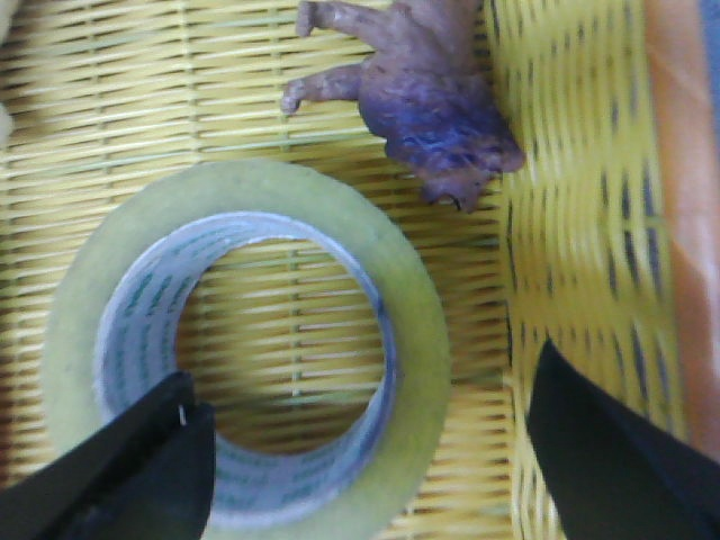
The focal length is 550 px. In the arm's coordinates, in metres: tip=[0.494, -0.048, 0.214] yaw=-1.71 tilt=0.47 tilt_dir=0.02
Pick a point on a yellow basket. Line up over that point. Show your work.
Yellow basket: pixel (588, 252)
Spot straight below the gripper: (379, 387)
Error right in the image ≈ 0.061 m
Error up in the image ≈ 0.036 m
Image right, in the arm's axes = (cos(yaw), sin(yaw)) = (cos(-1.71), sin(-1.71)) = (-0.139, -0.990)
Image up, in the arm's axes = (-sin(yaw), cos(yaw)) = (0.990, -0.139)
Move = error right * image right + error up * image up = 0.061 * (-0.139, -0.990) + 0.036 * (0.990, -0.139) = (0.027, -0.065) m
Target = tip + move = (0.494, -0.048) + (0.027, -0.065) = (0.521, -0.113) m
Distance to move = sqrt(0.027^2 + (-0.065)^2) = 0.070 m
Lined up to begin with (within 0.02 m)? 0.070 >= 0.02, so no
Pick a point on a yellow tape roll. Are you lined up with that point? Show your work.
Yellow tape roll: pixel (120, 297)
Spot straight below the gripper: (379, 387)
Error right in the image ≈ -0.071 m
Error up in the image ≈ 0.025 m
Image right, in the arm's axes = (cos(yaw), sin(yaw)) = (cos(-1.71), sin(-1.71)) = (-0.139, -0.990)
Image up, in the arm's axes = (-sin(yaw), cos(yaw)) = (0.990, -0.139)
Move = error right * image right + error up * image up = -0.071 * (-0.139, -0.990) + 0.025 * (0.990, -0.139) = (0.035, 0.067) m
Target = tip + move = (0.494, -0.048) + (0.035, 0.067) = (0.529, 0.019) m
Distance to move = sqrt(0.035^2 + 0.067^2) = 0.076 m
Lined up (within 0.02 m)? 0.076 >= 0.02, so no
